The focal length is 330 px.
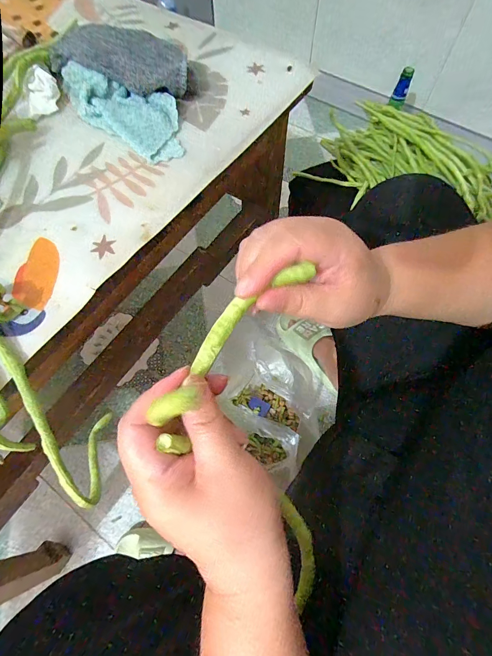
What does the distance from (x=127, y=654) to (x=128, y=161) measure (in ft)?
1.531

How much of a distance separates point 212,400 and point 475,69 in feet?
3.839

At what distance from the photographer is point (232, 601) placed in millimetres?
158

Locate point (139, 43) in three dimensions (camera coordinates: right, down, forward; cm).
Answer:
(-10.2, -27.4, 31.9)

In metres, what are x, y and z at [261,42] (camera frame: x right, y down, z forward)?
(0.050, -0.919, 1.061)

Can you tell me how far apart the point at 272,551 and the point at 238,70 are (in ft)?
1.461

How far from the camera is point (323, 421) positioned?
20.47 inches

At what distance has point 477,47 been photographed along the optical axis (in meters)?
0.791

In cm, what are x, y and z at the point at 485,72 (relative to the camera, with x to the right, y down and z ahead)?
(65.6, -70.0, 90.3)

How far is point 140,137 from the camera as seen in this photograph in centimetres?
31.7

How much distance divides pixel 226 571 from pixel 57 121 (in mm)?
412

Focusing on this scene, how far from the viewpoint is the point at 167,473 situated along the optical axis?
16.2 cm

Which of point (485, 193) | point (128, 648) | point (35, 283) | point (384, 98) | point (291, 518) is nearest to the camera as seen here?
point (291, 518)

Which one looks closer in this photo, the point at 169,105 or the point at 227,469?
the point at 227,469

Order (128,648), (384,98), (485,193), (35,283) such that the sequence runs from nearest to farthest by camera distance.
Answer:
(35,283)
(128,648)
(485,193)
(384,98)

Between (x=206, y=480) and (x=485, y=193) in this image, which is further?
(x=485, y=193)

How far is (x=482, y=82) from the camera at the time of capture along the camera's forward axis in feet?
3.037

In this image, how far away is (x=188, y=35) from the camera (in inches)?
15.65

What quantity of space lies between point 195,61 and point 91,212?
0.232m

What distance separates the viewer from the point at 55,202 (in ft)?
0.965

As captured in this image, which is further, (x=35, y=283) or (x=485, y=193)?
(x=485, y=193)

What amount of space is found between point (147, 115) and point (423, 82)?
99.4cm

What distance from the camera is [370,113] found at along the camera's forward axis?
65.6cm
